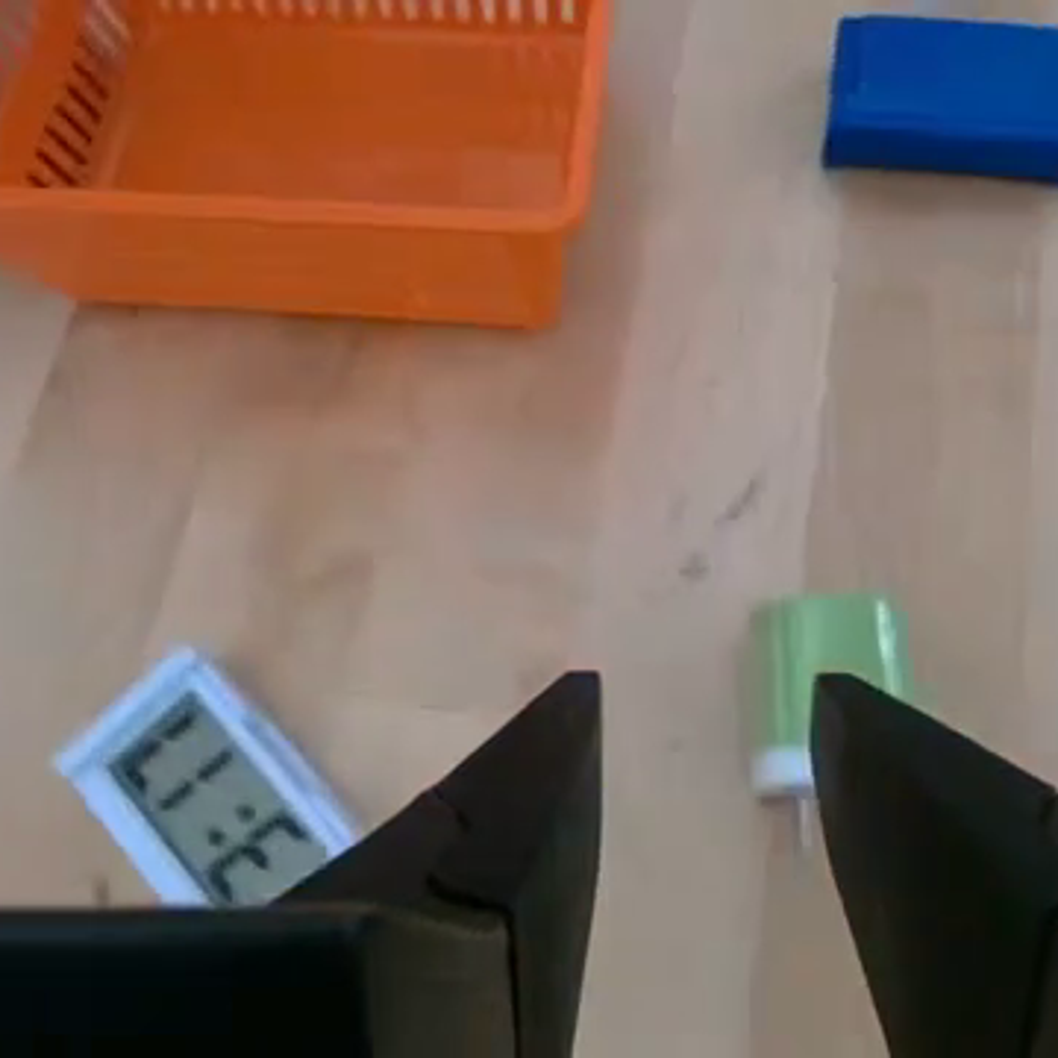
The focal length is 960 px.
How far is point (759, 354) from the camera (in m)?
0.224
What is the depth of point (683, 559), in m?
0.209
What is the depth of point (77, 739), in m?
0.192
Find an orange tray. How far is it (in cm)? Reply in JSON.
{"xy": [286, 157], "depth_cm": 24.6}
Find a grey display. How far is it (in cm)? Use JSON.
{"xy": [201, 792], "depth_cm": 18.9}
